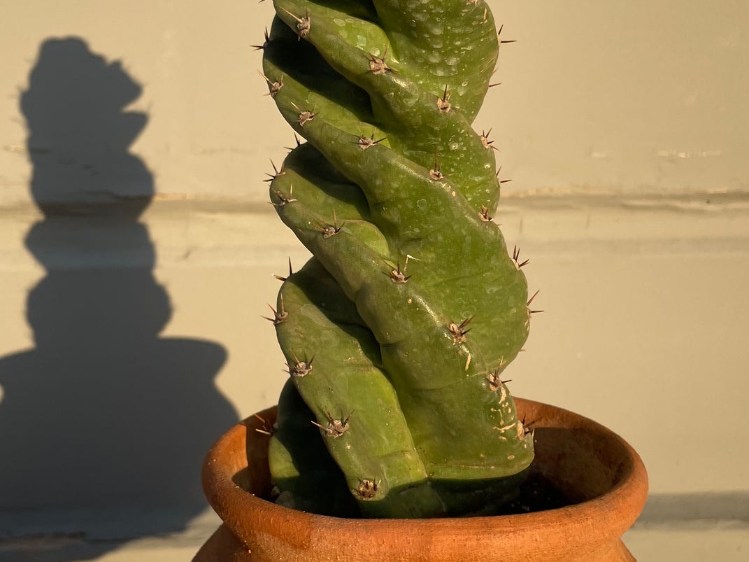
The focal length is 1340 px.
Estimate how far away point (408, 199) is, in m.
0.350
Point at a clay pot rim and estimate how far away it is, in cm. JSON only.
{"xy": [424, 535], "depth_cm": 34.2}
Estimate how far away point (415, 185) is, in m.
0.348
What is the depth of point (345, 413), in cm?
36.8
